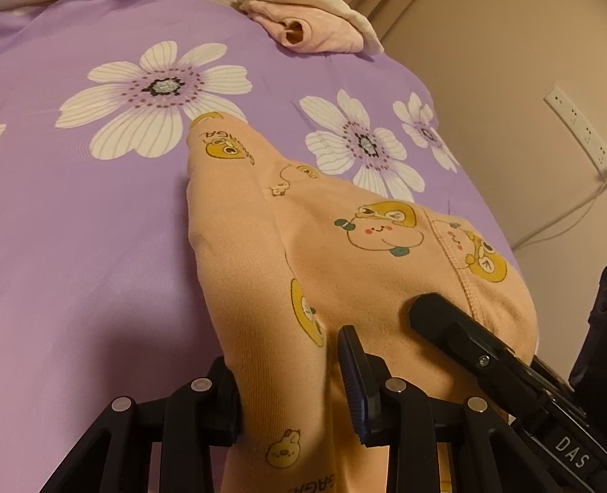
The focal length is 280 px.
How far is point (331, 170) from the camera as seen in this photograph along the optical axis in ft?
1.002

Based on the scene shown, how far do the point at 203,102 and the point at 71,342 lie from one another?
27.8cm

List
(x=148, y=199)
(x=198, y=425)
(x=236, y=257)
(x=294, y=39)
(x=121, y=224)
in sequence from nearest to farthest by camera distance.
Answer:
(x=198, y=425) < (x=236, y=257) < (x=121, y=224) < (x=148, y=199) < (x=294, y=39)

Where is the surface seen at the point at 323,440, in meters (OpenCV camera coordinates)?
(0.007, 0.063, 0.074)

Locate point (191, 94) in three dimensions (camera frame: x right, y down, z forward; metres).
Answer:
(-0.132, -0.183, 0.274)

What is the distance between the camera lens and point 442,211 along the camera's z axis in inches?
15.89

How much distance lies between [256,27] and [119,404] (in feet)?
1.789

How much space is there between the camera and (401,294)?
0.120 meters

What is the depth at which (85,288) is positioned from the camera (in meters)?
0.130

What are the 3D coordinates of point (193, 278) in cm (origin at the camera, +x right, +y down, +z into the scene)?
(-7.2, 2.0, 17.0)

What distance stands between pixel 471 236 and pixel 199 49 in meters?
0.420

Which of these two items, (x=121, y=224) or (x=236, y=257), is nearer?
(x=236, y=257)

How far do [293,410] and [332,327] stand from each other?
1.87 inches

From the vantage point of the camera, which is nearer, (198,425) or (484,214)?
(198,425)

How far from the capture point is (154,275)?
0.156 meters

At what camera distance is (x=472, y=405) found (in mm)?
60

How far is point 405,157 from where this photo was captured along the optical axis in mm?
442

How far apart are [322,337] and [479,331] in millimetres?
64

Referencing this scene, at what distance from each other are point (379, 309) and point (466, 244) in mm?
60

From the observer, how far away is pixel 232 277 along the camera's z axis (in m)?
0.090

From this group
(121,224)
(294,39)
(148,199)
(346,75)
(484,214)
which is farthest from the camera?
(484,214)

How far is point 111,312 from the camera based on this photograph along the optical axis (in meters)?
0.132

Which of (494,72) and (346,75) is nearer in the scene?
(346,75)
